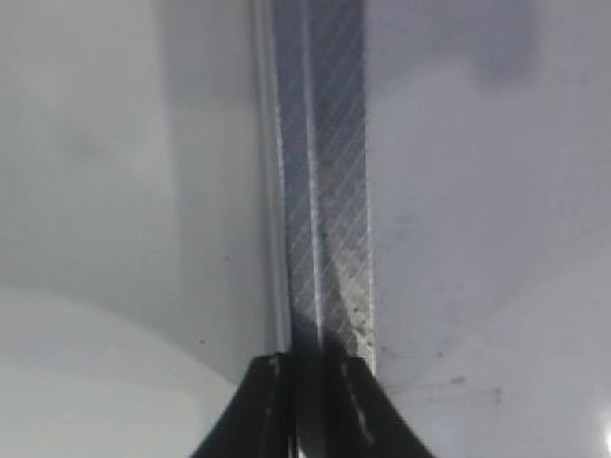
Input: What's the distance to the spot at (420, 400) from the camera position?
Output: 142 millimeters.
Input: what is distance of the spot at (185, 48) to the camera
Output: 121 millimeters.
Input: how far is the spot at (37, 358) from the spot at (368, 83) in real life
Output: 80 millimeters.
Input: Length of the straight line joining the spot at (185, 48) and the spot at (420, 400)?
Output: 85 millimeters.
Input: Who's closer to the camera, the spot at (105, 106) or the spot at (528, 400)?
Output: The spot at (105, 106).
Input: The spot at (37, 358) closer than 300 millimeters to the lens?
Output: Yep.
